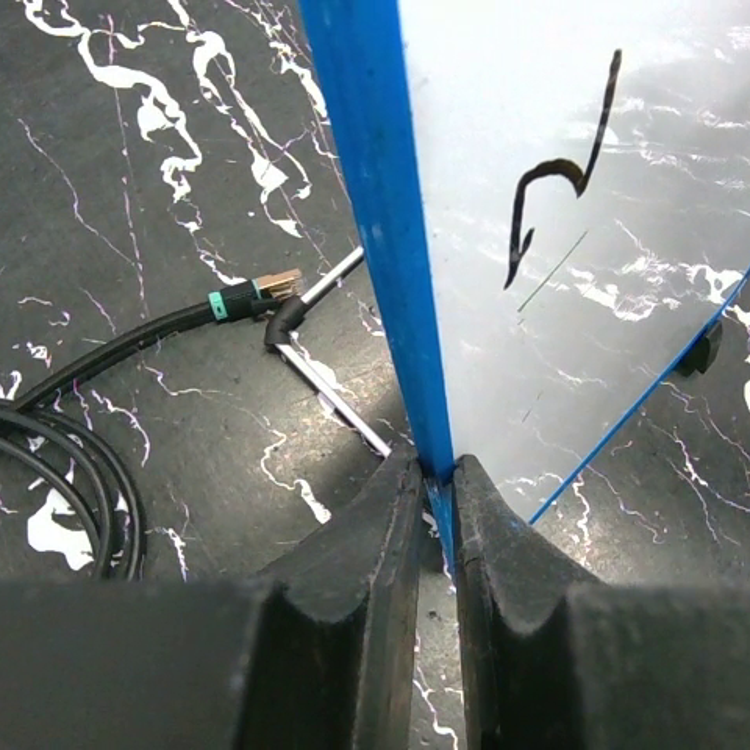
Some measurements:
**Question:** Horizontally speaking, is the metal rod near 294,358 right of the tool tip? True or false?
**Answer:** False

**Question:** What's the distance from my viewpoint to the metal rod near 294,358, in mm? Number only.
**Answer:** 313

